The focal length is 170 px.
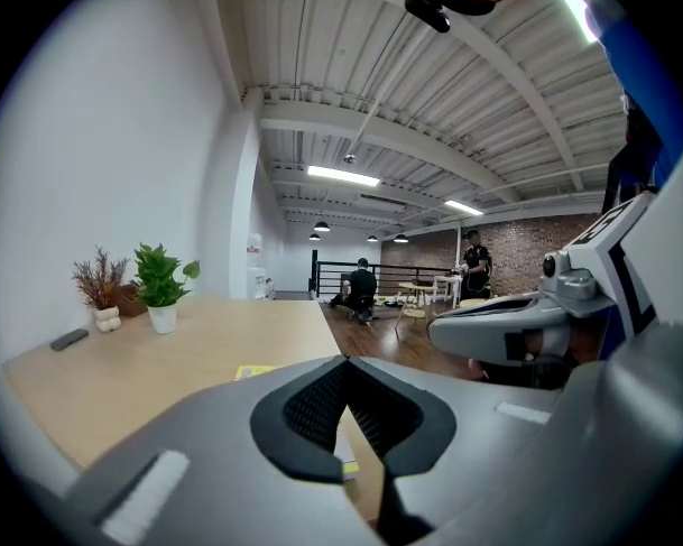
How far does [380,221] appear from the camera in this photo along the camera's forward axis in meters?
5.253

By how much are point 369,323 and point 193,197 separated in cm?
284.2

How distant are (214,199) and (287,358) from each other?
159.2 centimetres

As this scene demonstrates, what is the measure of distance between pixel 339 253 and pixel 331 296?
63.22 inches

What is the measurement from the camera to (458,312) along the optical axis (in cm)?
13.2

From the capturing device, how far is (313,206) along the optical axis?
5.054m

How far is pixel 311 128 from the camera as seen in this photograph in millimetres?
1683

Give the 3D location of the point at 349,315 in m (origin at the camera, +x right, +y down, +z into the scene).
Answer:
(0.145, 0.796, 3.074)

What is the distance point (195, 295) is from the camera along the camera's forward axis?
1.170 m

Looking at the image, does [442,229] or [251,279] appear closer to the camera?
[251,279]

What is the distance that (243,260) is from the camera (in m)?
1.746

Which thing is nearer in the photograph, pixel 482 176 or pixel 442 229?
pixel 482 176

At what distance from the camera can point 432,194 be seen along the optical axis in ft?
13.028

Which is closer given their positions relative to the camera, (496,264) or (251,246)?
(251,246)

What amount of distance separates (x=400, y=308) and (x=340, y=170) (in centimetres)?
316.5

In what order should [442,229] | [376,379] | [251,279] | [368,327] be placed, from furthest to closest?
[442,229] → [368,327] → [251,279] → [376,379]

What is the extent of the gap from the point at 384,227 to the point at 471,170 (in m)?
3.204

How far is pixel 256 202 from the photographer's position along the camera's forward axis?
286.9 cm

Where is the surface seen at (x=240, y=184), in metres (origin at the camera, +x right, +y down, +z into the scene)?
(-0.998, -0.877, 1.412)

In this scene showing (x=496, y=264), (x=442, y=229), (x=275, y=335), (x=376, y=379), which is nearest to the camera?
(x=376, y=379)

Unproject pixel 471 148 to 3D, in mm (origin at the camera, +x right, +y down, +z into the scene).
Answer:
(2112, -2035, 1947)

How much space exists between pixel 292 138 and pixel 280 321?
301.4cm

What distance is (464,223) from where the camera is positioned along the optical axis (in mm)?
4472
